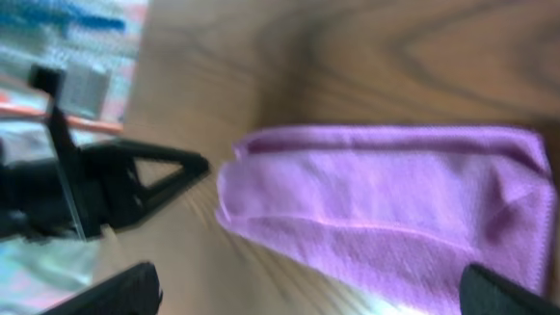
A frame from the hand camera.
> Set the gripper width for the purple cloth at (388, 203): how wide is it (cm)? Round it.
Approximately 12 cm.
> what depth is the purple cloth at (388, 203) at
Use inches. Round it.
Approximately 9 in.
